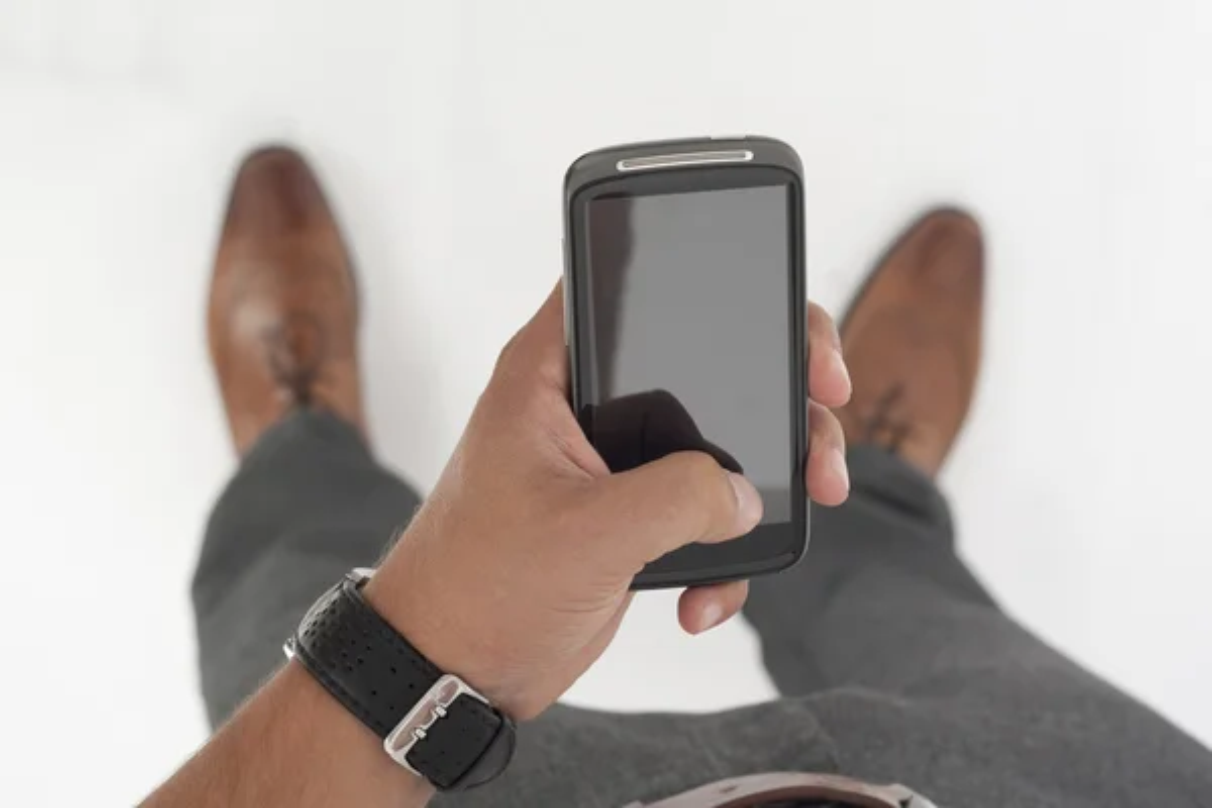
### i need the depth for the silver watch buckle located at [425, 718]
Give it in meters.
0.454 m

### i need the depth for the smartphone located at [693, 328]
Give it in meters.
0.469 m

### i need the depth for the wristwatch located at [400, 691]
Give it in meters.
0.454 m

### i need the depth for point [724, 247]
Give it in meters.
0.460 m

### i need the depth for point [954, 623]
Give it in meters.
0.622 m

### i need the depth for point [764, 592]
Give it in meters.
0.698 m

